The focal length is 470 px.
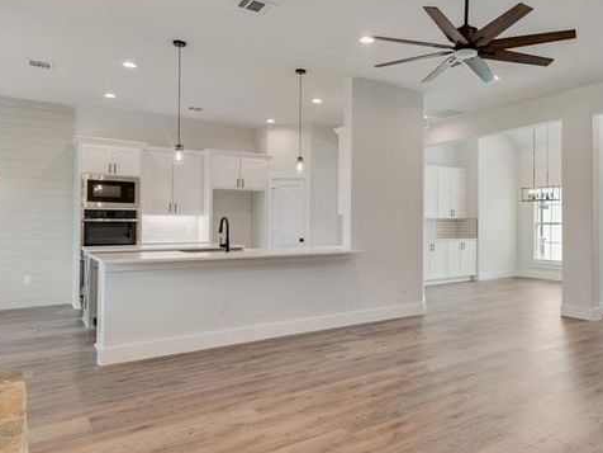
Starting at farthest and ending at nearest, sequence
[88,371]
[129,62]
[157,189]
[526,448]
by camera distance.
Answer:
[157,189] → [129,62] → [88,371] → [526,448]

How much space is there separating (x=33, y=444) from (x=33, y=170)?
17.5 ft

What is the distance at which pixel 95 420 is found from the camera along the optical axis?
3.19 m

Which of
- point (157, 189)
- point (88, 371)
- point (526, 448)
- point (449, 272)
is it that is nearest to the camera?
point (526, 448)

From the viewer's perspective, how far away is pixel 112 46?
16.2 feet

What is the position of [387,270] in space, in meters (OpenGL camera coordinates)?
(1.11, -0.56, -5.80)

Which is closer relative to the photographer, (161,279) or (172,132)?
(161,279)

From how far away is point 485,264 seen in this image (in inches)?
385

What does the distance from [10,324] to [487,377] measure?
5.51m

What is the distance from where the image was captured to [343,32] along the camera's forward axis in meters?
4.17

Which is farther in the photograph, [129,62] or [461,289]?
[461,289]

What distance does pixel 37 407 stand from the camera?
3456 mm

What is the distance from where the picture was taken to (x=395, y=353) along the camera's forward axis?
14.1ft

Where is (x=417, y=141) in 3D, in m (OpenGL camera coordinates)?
(1.54, 1.10, -5.94)

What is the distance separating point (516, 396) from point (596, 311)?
3.13 m

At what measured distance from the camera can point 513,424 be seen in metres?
2.70

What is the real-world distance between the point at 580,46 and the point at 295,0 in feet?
8.99

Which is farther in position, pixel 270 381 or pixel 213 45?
pixel 213 45

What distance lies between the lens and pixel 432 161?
10271 millimetres

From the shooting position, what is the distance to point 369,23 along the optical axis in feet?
13.0

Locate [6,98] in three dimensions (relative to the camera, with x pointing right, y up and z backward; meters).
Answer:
(-3.90, 1.75, -7.18)

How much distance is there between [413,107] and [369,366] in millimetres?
3451

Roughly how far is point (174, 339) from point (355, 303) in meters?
2.06
